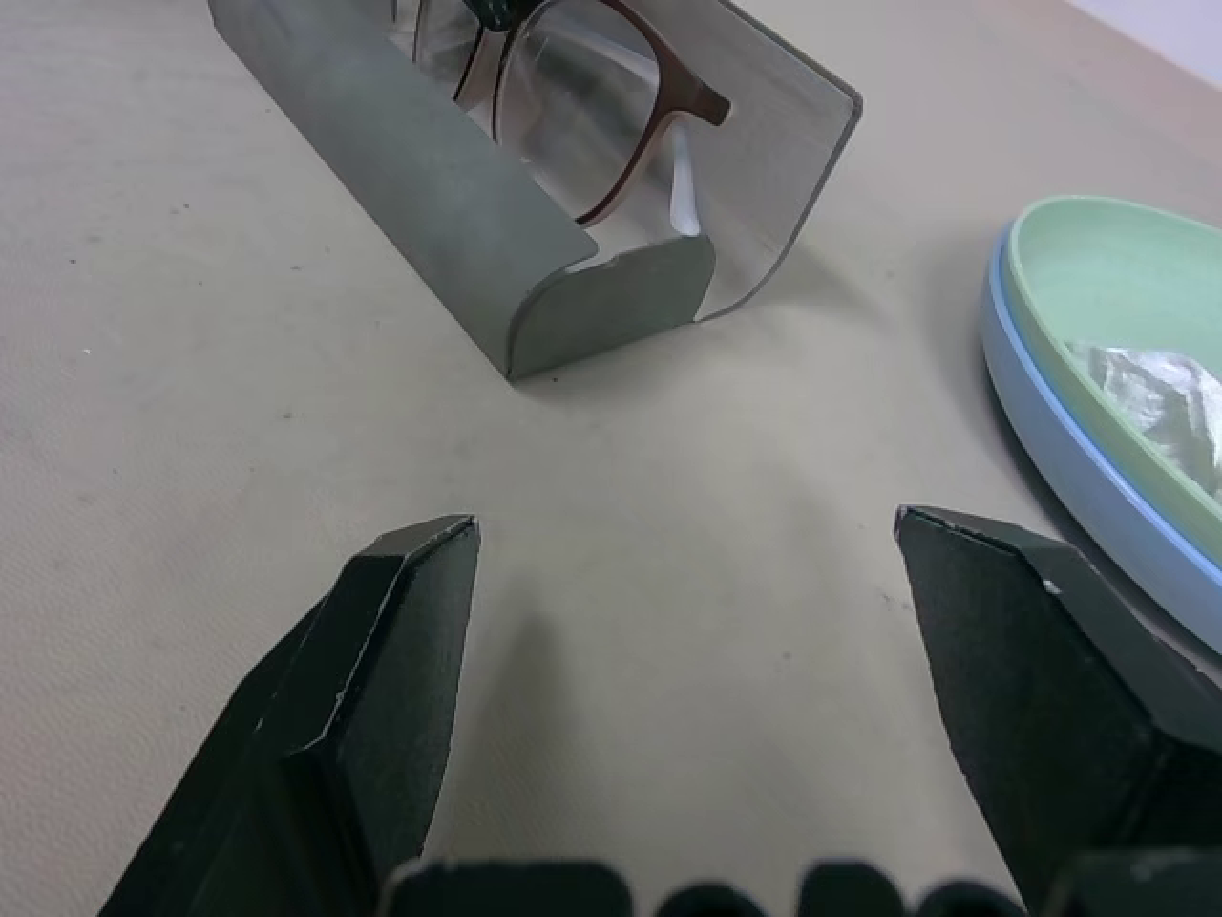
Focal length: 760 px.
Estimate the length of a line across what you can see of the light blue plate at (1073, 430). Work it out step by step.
Real span ≈ 9.2 cm
Edge pixels: (984, 289), (1207, 643)
Span in pixels = √((1207 - 984)² + (643 - 289)²) = 418 px
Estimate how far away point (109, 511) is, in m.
0.117
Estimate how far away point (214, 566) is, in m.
0.116
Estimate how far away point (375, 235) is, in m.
0.174
